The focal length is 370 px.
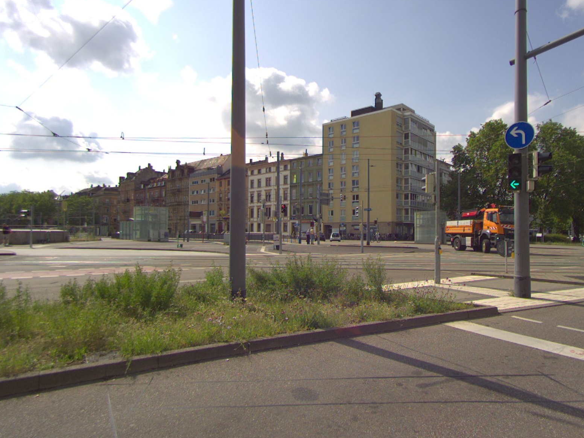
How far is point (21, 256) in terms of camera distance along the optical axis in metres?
18.2

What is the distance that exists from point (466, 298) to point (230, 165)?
543cm

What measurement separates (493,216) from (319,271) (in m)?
24.8

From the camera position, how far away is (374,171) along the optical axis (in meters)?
67.6

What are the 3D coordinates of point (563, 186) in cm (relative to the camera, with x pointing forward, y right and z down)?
(5606, 4182, -482)

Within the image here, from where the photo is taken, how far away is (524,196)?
61131mm

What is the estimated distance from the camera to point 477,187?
64.5 meters

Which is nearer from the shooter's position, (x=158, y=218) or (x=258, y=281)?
(x=258, y=281)

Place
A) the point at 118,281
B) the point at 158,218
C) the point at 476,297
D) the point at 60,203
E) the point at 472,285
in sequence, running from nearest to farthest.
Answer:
the point at 118,281
the point at 476,297
the point at 472,285
the point at 60,203
the point at 158,218

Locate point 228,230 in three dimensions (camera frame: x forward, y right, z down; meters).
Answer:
(6.37, -1.09, 0.19)

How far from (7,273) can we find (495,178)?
2517 inches

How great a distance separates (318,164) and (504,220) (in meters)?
51.6

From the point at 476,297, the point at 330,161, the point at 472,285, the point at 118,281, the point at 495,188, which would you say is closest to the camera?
the point at 118,281

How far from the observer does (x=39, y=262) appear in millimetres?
15455

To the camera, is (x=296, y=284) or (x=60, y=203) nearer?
(x=296, y=284)

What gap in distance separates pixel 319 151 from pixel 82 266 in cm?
6624

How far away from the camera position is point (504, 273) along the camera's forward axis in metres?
12.2

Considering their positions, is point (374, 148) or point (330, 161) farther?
point (330, 161)

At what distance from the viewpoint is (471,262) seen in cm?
1656

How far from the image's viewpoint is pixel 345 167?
7192cm

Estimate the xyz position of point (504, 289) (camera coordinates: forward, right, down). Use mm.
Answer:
(8885, 5177, 1649)

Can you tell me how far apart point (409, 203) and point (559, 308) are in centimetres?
6367

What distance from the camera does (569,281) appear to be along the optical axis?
10465 mm
